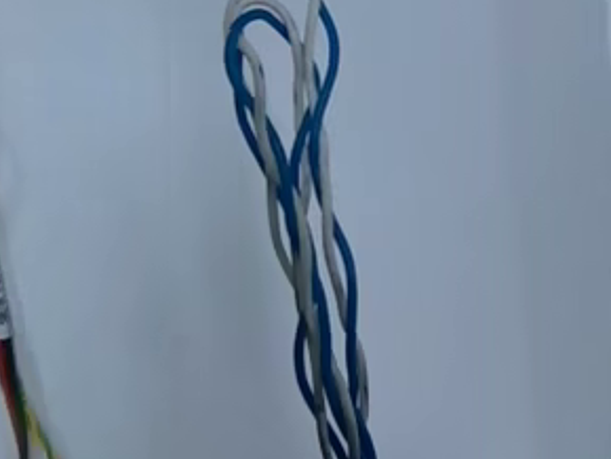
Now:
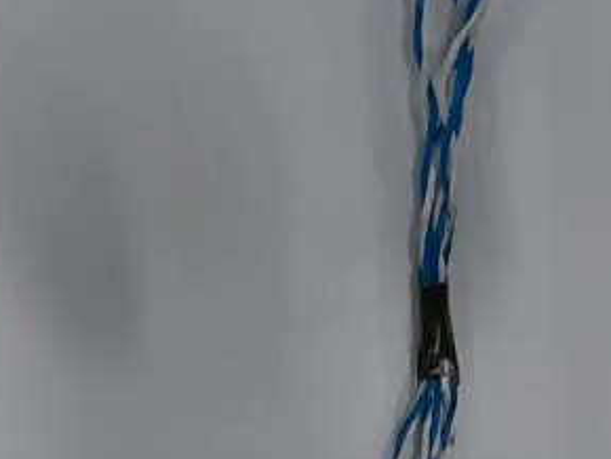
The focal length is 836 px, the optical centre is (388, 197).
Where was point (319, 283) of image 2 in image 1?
[355, 251]
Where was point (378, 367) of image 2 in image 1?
[395, 312]
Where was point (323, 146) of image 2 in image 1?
[358, 159]
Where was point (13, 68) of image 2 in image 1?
[167, 110]
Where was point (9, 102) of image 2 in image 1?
[163, 131]
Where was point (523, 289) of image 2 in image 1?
[492, 257]
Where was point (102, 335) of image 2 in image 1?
[212, 287]
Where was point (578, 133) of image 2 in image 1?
[523, 151]
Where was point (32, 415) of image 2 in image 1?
[163, 343]
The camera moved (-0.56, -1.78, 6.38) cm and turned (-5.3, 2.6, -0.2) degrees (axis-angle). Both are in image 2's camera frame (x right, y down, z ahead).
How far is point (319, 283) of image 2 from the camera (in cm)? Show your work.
Match in image 1: (355, 251)
Lens distortion: small
Without the rotation = (355, 251) rotated by (5.3, -2.6, 0.2) degrees = (317, 173)
Parallax in y = 173 - 283 = -110 px
Pixels from centre = 173 - 197 = -24 px
Depth = (focal length × move down - pixels from centre × move ahead) / parallax = (836 × (-1.78) - (-24) × 6.38) / (-110) = (-1488.08 - (-153.12)) / (-110) = -1334.96 / (-110) = 12.1 cm
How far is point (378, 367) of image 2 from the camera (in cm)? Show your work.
Match in image 1: (395, 312)
Lens distortion: small
Without the rotation = (395, 312) rotated by (5.3, -2.6, 0.2) degrees = (357, 234)
Parallax in y = 234 - 367 = -133 px
Pixels from centre = 234 - 197 = 37 px
Depth = (focal length × move down - pixels from centre × move ahead) / parallax = (836 × (-1.78) - 37 × 6.38) / (-133) = (-1488.08 - 236.06) / (-133) = -1724.14 / (-133) = 13.0 cm
